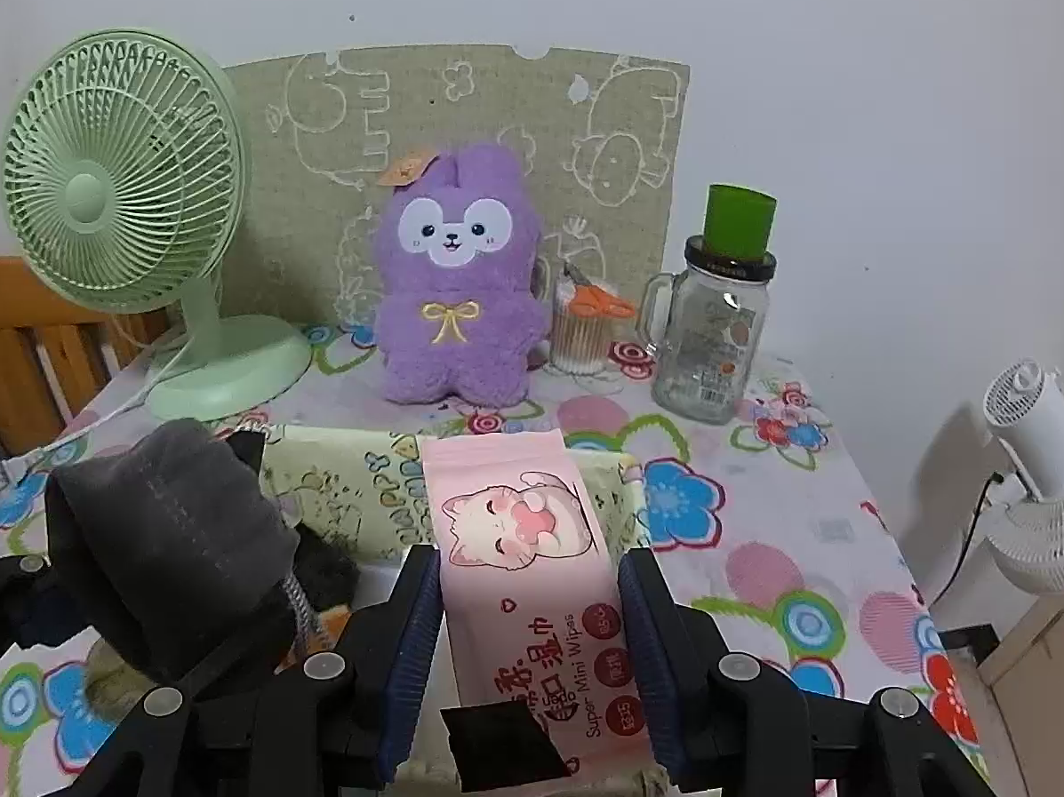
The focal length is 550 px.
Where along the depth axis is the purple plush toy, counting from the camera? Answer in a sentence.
The depth is 0.408 m.
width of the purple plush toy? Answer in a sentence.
My estimate is 0.120 m.
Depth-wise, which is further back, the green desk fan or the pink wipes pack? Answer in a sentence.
The green desk fan is the farther one.
